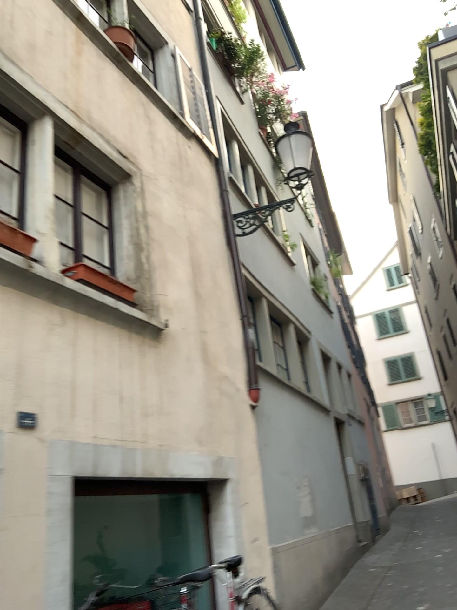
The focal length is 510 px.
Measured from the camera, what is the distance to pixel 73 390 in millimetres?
2959

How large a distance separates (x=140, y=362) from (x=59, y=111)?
1841 millimetres

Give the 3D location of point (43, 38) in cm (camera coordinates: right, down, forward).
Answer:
(-137, -194, 374)

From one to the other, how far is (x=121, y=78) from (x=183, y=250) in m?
1.69

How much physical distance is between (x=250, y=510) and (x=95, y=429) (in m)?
1.89

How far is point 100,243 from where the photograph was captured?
4031mm

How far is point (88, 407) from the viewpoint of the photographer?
3.03m

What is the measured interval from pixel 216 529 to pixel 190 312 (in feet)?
5.88

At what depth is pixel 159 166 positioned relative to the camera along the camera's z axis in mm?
4941

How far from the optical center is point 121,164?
4223 millimetres

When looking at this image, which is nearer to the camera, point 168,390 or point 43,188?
point 43,188

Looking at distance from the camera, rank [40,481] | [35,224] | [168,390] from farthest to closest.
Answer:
[168,390] → [35,224] → [40,481]

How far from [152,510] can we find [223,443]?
2.63 ft

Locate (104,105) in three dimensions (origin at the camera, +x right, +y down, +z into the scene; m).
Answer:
(-1.05, -1.66, 4.28)

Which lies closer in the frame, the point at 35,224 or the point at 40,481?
the point at 40,481

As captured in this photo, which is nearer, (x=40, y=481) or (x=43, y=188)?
(x=40, y=481)

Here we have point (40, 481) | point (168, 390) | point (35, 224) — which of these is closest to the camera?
point (40, 481)

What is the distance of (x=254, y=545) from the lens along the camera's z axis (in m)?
4.22

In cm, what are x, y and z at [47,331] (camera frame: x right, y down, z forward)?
(-103, 16, 289)

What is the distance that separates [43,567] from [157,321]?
6.08 feet

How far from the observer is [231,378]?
191 inches

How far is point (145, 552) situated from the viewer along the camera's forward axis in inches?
163

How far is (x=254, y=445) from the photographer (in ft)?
15.9
